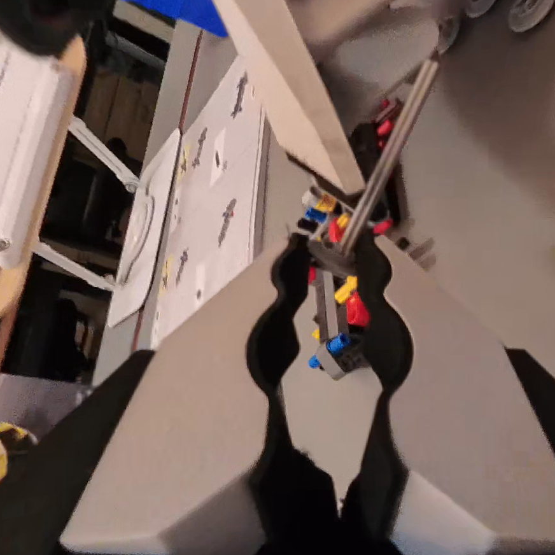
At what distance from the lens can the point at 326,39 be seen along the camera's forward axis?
5.40 inches

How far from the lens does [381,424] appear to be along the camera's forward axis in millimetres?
76

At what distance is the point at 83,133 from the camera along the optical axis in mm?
600

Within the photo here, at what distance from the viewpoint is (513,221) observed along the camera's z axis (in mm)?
167

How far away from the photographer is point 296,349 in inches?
4.33

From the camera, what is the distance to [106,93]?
4.097m

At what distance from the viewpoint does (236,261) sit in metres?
0.360
